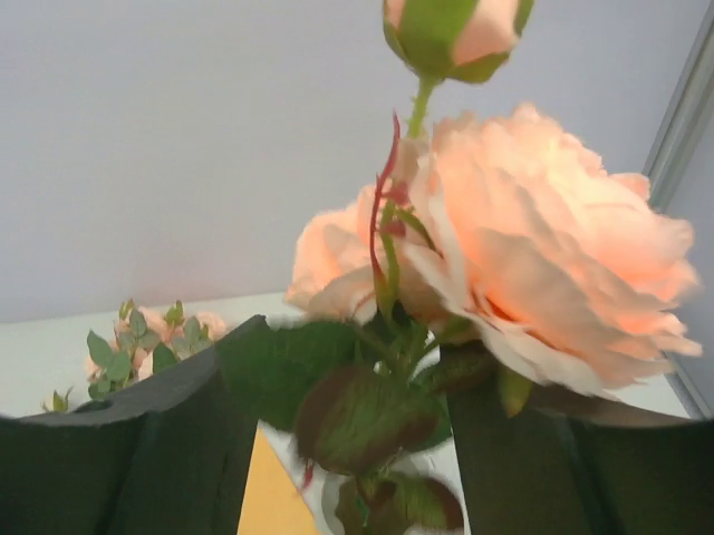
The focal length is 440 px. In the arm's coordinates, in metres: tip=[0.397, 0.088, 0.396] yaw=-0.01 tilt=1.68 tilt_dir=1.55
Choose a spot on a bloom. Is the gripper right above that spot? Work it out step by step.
Bloom: pixel (536, 279)
Going straight down, the gripper lands at: (354, 324)
Error right in the picture: about 0.044 m
Error up in the picture: about -0.034 m (as if seen from straight overhead; perspective puts the point's pixel above the landing spot)
Picture right, in the arm's axes = (cos(yaw), sin(yaw)) = (cos(-0.01), sin(-0.01)) = (1.000, -0.010)
Picture up, in the arm's axes = (-sin(yaw), cos(yaw)) = (0.010, 1.000)
Move = error right * picture right + error up * picture up = 0.044 * (1.000, -0.010) + (-0.034) * (0.010, 1.000) = (0.044, -0.034) m
New position = tip + move = (0.397, 0.088) + (0.044, -0.034) = (0.441, 0.054) m
Length of the move = sqrt(0.044^2 + (-0.034)^2) = 0.056 m
Lined up (within 0.02 m)? 0.056 >= 0.02, so no
